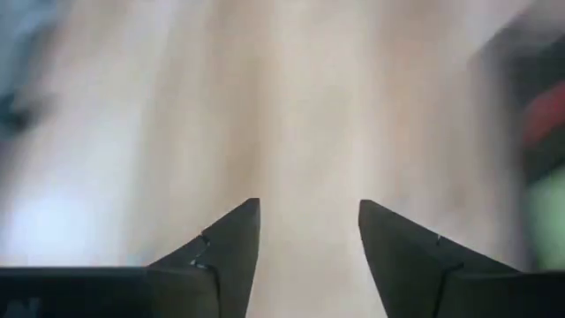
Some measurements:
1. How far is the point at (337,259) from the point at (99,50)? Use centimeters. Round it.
29 cm.
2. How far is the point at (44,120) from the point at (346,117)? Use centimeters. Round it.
27 cm.
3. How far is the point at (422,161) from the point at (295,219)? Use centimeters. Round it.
12 cm.
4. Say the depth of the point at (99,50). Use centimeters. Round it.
28 cm.
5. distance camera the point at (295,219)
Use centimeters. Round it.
22 cm.
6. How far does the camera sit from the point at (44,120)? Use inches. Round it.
10 in.
